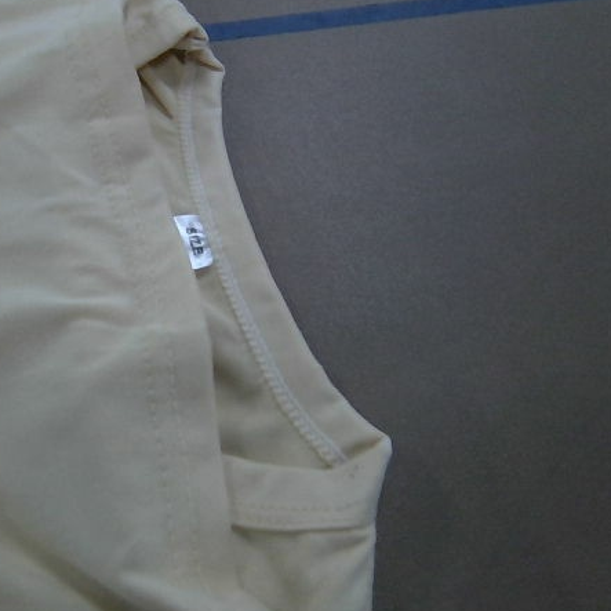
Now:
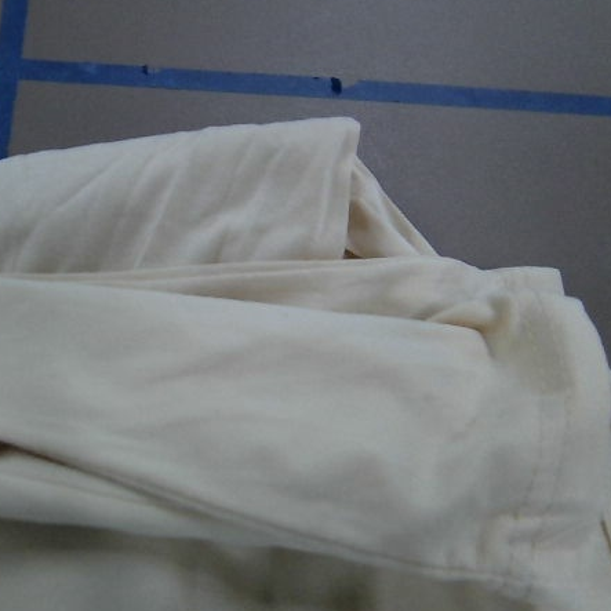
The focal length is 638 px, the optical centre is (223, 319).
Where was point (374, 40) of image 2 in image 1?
out of view
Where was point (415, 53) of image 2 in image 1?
out of view
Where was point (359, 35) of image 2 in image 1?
out of view
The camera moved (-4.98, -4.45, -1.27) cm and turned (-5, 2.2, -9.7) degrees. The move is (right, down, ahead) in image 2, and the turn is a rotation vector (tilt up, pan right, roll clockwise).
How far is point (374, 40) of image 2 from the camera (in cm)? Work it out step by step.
Match in image 1: out of view, so can't triangulate
Estimated depth ≈ 26.2 cm
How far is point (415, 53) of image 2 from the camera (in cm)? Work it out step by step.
Match in image 1: out of view, so can't triangulate
Estimated depth ≈ 26.2 cm
